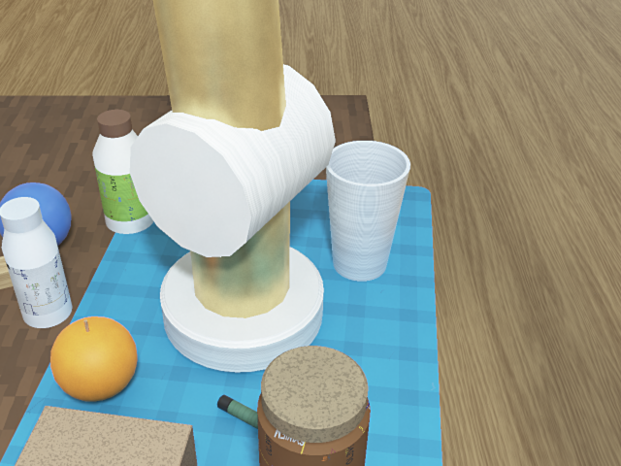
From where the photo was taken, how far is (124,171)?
0.678 m

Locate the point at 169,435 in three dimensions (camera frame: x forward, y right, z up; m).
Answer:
(0.463, -0.089, -0.127)

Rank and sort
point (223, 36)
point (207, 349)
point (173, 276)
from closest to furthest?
point (223, 36) → point (207, 349) → point (173, 276)

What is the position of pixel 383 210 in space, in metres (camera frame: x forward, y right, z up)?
(0.618, 0.061, 0.019)

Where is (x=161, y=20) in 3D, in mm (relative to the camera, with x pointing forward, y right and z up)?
(456, -92, 131)

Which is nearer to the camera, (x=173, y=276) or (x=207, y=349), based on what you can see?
(x=207, y=349)

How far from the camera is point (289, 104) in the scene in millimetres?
515

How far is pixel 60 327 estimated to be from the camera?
0.619 meters

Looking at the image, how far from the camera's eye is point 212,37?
44.5 cm

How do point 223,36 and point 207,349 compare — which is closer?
point 223,36

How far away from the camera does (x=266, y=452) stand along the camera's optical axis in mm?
394

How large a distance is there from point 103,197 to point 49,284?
133 millimetres

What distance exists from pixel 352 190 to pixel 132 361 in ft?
0.717

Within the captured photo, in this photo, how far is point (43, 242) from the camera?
576 millimetres

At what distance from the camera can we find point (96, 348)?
52.7 centimetres

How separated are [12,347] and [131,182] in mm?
184

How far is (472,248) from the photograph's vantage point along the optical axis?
1.970m

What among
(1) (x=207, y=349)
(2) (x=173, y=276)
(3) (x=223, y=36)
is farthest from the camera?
(2) (x=173, y=276)

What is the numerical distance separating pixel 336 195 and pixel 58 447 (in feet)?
0.962

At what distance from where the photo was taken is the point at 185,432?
0.465 m

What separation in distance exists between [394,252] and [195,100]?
0.298 m

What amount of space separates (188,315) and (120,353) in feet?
0.226
